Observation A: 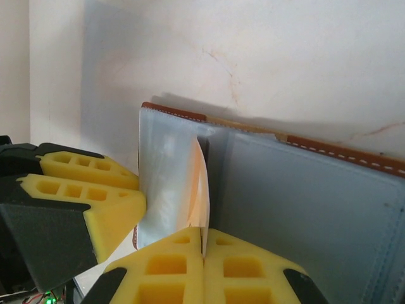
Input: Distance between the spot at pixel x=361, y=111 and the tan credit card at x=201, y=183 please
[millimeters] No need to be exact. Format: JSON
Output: {"answer_mm": 62}
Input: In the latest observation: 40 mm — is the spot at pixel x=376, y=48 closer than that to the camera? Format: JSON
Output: {"answer": false}
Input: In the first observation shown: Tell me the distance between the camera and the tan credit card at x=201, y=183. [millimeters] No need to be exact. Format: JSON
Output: {"answer_mm": 104}
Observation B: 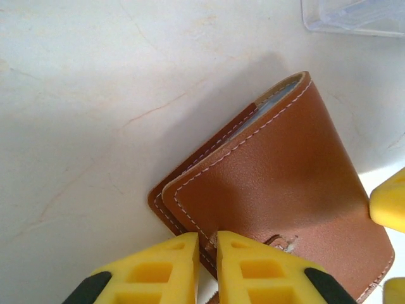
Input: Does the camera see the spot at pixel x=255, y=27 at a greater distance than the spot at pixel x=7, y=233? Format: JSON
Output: {"answer": true}
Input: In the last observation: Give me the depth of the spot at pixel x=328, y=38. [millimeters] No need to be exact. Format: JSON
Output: {"answer_mm": 128}
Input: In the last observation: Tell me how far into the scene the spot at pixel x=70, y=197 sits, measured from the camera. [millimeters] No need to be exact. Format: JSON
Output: {"answer_mm": 77}
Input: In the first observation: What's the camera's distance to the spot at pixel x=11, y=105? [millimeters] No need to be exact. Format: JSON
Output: {"answer_mm": 558}
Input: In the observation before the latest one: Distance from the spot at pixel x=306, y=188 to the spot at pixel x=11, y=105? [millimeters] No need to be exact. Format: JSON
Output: {"answer_mm": 677}
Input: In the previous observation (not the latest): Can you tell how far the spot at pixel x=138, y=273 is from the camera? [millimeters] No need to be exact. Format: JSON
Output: {"answer_mm": 62}
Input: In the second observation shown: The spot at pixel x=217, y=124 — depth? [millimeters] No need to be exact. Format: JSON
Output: {"answer_mm": 100}
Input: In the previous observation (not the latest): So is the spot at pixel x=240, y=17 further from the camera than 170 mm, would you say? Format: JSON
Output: {"answer": false}
